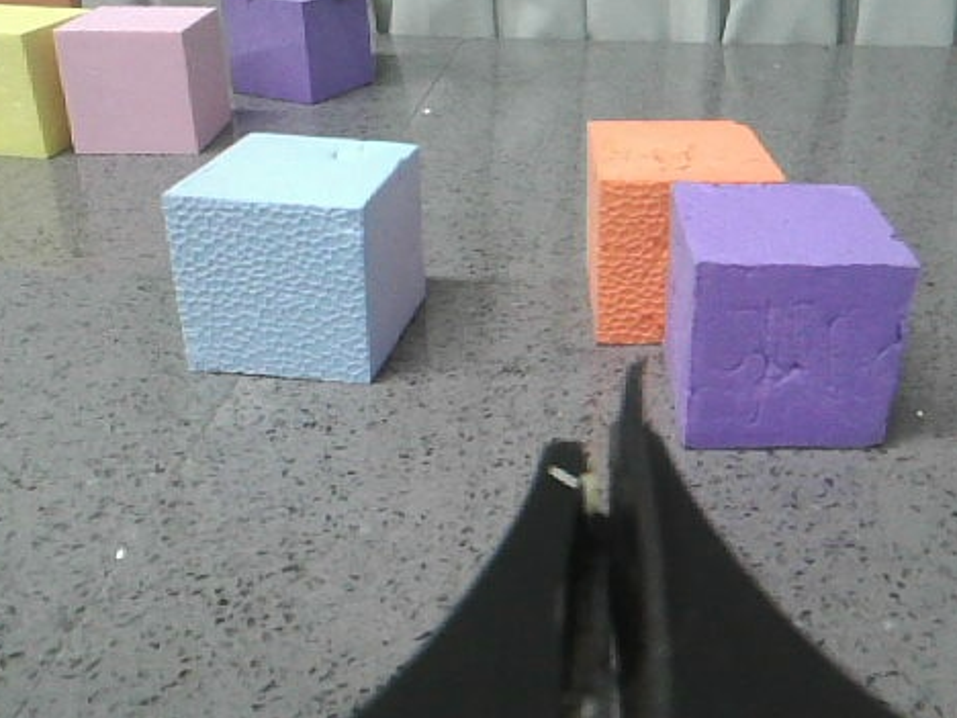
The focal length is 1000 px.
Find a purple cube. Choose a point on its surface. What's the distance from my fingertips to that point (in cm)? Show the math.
Where the fingertips would meet: pixel (612, 514), depth: about 11.7 cm
Purple cube: pixel (794, 277), depth: about 26.2 cm
Forward = object depth - fingertip depth = 26.2 - 11.7 = 14.5 cm
Right of the fingertips: about 5.1 cm
Down from the fingertips: about -2.2 cm
Total distance = sqrt(forward^2 + right^2 + down^2) = sqrt(14.5^2 + 5.1^2 + (-2.2)^2) = 15.5 cm
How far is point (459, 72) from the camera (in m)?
0.669
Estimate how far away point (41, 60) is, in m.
0.485
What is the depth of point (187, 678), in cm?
20.9
